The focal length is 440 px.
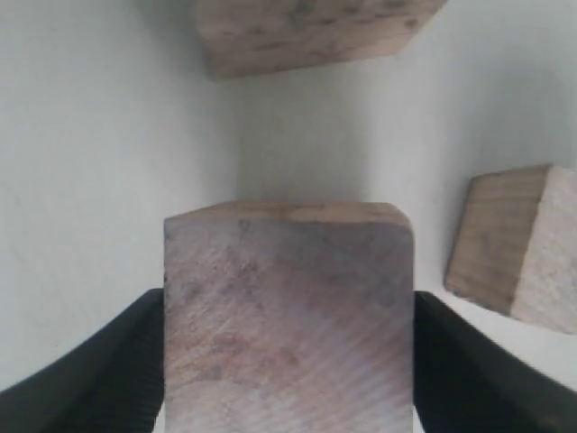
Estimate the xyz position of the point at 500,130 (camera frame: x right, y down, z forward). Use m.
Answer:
(0.089, -0.029, 0.186)

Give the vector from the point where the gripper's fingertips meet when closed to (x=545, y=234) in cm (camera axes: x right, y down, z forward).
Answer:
(7.8, -2.1, 1.4)

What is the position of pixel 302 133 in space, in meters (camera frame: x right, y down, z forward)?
(0.006, -0.026, 0.180)

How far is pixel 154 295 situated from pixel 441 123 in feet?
0.443

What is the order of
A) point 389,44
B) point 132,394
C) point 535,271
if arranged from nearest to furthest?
point 132,394 < point 535,271 < point 389,44

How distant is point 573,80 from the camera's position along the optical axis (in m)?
0.188

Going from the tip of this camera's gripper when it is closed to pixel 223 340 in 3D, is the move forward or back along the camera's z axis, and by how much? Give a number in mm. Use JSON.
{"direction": "back", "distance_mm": 26}

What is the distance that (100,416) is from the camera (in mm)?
75

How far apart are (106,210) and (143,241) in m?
0.019

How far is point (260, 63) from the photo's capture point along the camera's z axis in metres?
0.164

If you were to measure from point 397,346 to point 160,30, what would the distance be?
14.7 cm

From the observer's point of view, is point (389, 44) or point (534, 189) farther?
point (389, 44)

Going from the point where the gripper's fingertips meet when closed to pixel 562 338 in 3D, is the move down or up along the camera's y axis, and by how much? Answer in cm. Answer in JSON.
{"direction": "down", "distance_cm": 2.7}

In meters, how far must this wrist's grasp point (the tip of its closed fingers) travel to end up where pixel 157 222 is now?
0.079

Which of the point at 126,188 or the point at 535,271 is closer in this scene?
the point at 535,271

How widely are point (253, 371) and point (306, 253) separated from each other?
25 millimetres

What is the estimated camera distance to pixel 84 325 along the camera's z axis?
0.174 meters

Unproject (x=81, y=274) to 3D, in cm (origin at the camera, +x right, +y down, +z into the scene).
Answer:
(-8.0, 2.9, 17.4)

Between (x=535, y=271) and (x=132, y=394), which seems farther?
(x=535, y=271)

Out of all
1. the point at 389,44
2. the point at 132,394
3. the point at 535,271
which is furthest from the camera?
the point at 389,44

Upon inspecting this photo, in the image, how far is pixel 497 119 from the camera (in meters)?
0.186

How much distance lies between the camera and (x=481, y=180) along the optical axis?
6.97 inches

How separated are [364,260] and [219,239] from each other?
3.1cm

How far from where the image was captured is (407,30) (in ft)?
0.502

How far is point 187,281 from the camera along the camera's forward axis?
95 mm

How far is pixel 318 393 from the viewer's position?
7.1cm

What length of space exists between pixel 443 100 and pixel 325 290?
0.124 metres
